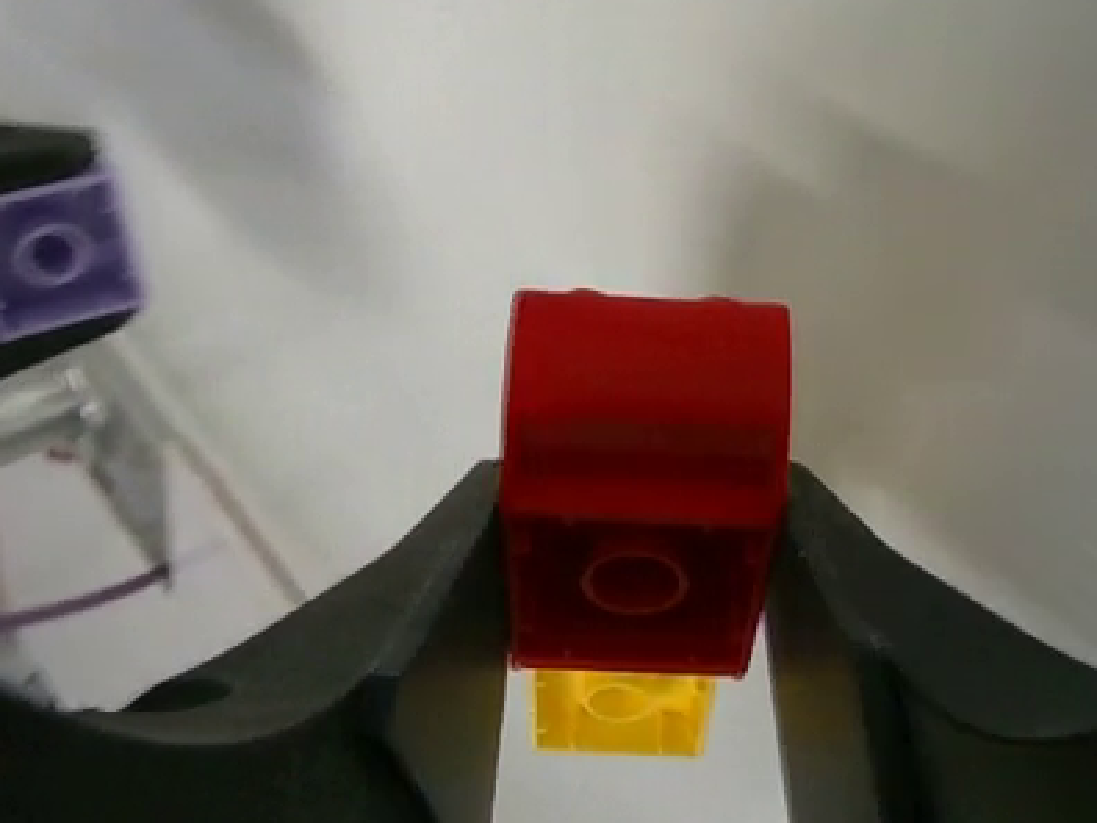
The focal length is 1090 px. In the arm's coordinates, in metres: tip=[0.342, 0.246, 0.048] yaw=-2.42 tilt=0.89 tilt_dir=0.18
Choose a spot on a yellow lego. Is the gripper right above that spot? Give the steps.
Yellow lego: at (585, 713)
Where the gripper would land: (891, 349)
Error right in the picture ≈ -0.004 m
Error up in the picture ≈ -0.041 m
Picture right, in the arm's axes = (cos(yaw), sin(yaw)) = (cos(-2.42), sin(-2.42)) = (-0.751, -0.661)
Picture up, in the arm's axes = (-sin(yaw), cos(yaw)) = (0.661, -0.751)
Move = error right · picture right + error up · picture up = -0.004 · (-0.751, -0.661) + (-0.041) · (0.661, -0.751) = (-0.024, 0.033) m
Goal = tip + move = (0.342, 0.246) + (-0.024, 0.033) = (0.318, 0.279) m
Distance to move = √((-0.024)² + 0.033²) = 0.041 m
Lined up (within 0.02 m)? 0.041 ≥ 0.02, so no
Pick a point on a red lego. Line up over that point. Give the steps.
Red lego: at (646, 425)
Where the gripper would land: (891, 349)
Error right in the picture ≈ 0.017 m, after correcting for the viewing angle (in raw pixels, the point is left of the landing spot)
Error up in the picture ≈ 0.022 m, after correcting for the viewing angle (in raw pixels, the point is below the landing spot)
Picture right, in the arm's axes = (cos(yaw), sin(yaw)) = (cos(-2.42), sin(-2.42)) = (-0.751, -0.661)
Picture up, in the arm's axes = (-sin(yaw), cos(yaw)) = (0.661, -0.751)
Move = error right · picture right + error up · picture up = 0.017 · (-0.751, -0.661) + 0.022 · (0.661, -0.751) = (0.002, -0.028) m
Goal = tip + move = (0.342, 0.246) + (0.002, -0.028) = (0.344, 0.218) m
Distance to move = √(0.002² + (-0.028)²) = 0.028 m
Lined up before moving (within 0.02 m)? 0.028 ≥ 0.02, so no
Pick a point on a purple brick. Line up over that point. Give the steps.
Purple brick: at (48, 245)
Where the gripper would land: (891, 349)
Error right in the picture ≈ -0.155 m
Error up in the picture ≈ -0.001 m
Picture right, in the arm's axes = (cos(yaw), sin(yaw)) = (cos(-2.42), sin(-2.42)) = (-0.751, -0.661)
Picture up, in the arm's axes = (-sin(yaw), cos(yaw)) = (0.661, -0.751)
Move = error right · picture right + error up · picture up = -0.155 · (-0.751, -0.661) + (-0.001) · (0.661, -0.751) = (0.116, 0.103) m
Goal = tip + move = (0.342, 0.246) + (0.116, 0.103) = (0.458, 0.349) m
Distance to move = √(0.116² + 0.103²) = 0.155 m
Lined up before moving (within 0.02 m)? 0.155 ≥ 0.02, so no
